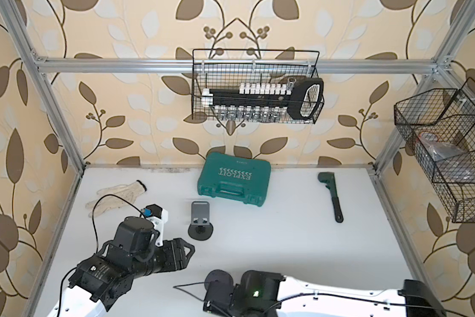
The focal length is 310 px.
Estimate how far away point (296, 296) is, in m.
0.497
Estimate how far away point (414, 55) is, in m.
0.918
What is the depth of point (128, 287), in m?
0.550
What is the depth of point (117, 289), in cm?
51.2
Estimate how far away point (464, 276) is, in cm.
85.4
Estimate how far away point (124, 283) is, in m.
0.531
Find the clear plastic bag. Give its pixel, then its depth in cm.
(452, 164), 71.5 cm
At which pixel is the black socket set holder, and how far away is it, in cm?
(259, 101), 85.0 cm
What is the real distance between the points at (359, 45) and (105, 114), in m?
0.826
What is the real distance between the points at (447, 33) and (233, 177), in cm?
73.7
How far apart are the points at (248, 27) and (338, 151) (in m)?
0.594
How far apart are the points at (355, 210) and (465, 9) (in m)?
0.621
